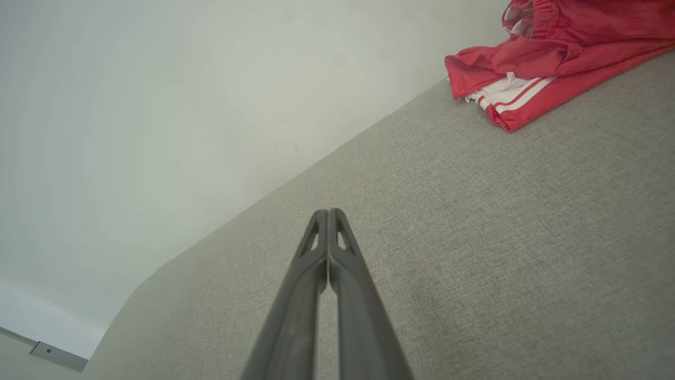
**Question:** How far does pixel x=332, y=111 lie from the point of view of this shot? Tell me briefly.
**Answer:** That's 0.583 meters.

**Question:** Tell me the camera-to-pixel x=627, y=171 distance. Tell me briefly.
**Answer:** 0.160 meters.

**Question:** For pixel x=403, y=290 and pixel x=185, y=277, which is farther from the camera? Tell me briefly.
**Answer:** Looks like pixel x=185, y=277.

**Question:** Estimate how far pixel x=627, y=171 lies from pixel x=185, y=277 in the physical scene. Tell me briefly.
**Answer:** 0.551 meters

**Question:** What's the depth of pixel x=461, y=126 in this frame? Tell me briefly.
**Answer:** 0.284 meters, roughly.

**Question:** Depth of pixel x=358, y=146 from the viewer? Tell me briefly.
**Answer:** That's 0.412 meters.

